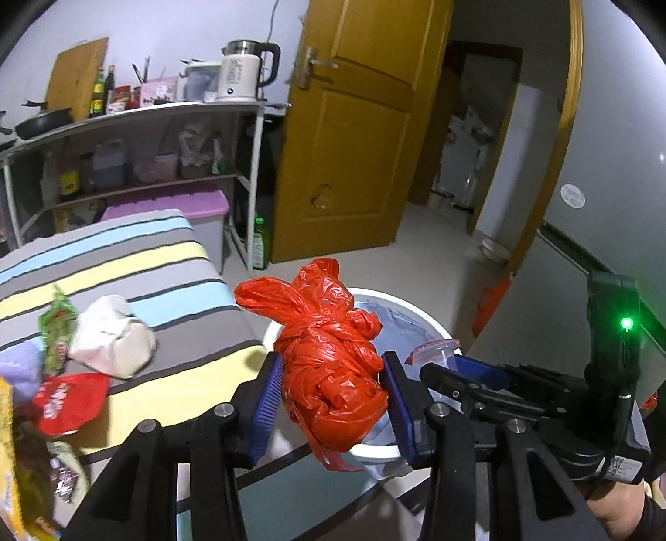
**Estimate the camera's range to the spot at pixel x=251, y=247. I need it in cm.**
107.5 centimeters

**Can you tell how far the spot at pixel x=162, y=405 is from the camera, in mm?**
147 millimeters

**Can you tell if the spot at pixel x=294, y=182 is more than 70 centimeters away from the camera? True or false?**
true

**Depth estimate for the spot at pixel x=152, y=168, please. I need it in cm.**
89.5 centimeters

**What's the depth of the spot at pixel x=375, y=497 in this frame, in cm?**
12.4 centimeters

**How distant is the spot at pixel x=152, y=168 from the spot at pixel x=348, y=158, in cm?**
88.0 centimeters

